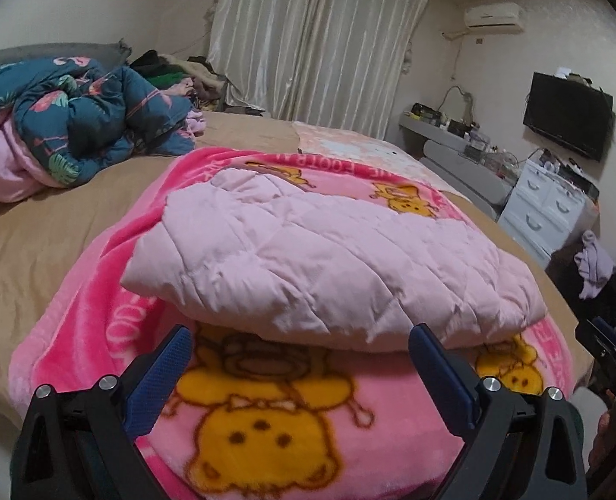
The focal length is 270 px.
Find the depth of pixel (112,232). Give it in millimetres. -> I'd estimate 364 mm.
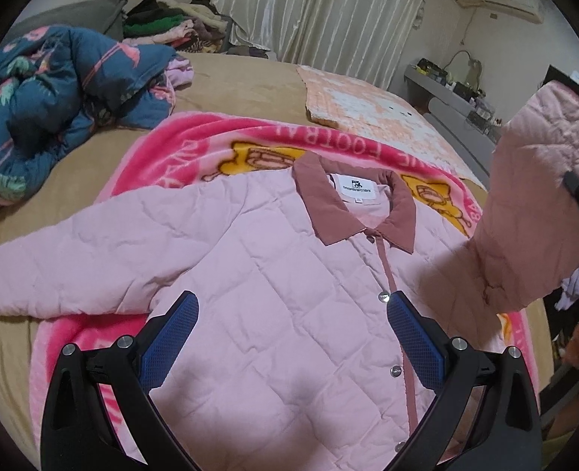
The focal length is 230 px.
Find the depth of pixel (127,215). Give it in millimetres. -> I'd estimate 246 mm.
